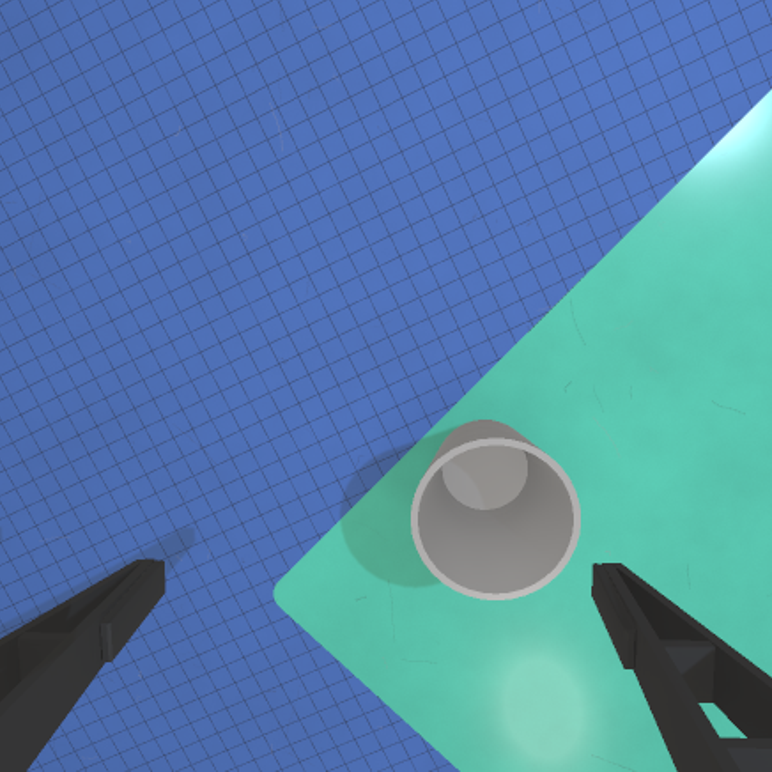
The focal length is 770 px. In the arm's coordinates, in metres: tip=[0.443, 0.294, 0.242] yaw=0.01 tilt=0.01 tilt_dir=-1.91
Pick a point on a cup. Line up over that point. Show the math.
Cup: pixel (494, 514)
Spot straight below the gripper: (416, 348)
Offset right in the image ≈ 0.039 m
Offset up in the image ≈ -0.083 m
Image right, in the arm's axes = (cos(yaw), sin(yaw)) = (cos(0.01), sin(0.01)) = (1.000, 0.010)
Image up, in the arm's axes = (-sin(yaw), cos(yaw)) = (-0.010, 1.000)
Move = offset right · image right + offset up · image up = 0.039 · (1.000, 0.010) + (-0.083) · (-0.010, 1.000) = (0.040, -0.083) m
Goal = tip + move = (0.443, 0.294) + (0.040, -0.083) = (0.483, 0.211) m
Distance to move = √(0.040² + (-0.083)²) = 0.092 m
Already lined up (within 0.02 m)? 0.092 ≥ 0.02, so no
